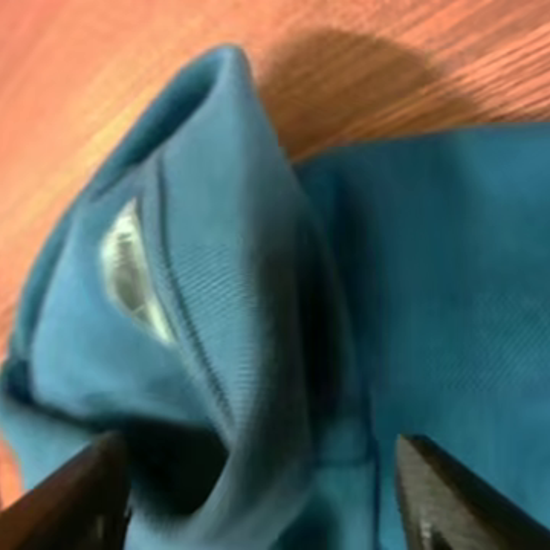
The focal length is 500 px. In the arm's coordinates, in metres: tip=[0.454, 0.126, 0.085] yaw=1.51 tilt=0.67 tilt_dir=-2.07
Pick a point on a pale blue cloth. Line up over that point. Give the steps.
Pale blue cloth: pixel (483, 287)
Going straight down, the gripper lands at: (419, 349)
Offset right in the picture ≈ 0.018 m
Offset up in the picture ≈ 0.021 m
Picture right, in the arm's axes = (cos(yaw), sin(yaw)) = (cos(1.51), sin(1.51)) = (0.061, 0.998)
Picture up, in the arm's axes = (-sin(yaw), cos(yaw)) = (-0.998, 0.061)
Move = offset right × picture right + offset up × picture up = 0.018 × (0.061, 0.998) + 0.021 × (-0.998, 0.061) = (-0.020, 0.019) m
Goal = tip + move = (0.454, 0.126) + (-0.020, 0.019) = (0.434, 0.145) m
Distance to move = √((-0.020)² + 0.019²) = 0.028 m
Lined up before the move (within 0.02 m)? 0.028 ≥ 0.02, so no
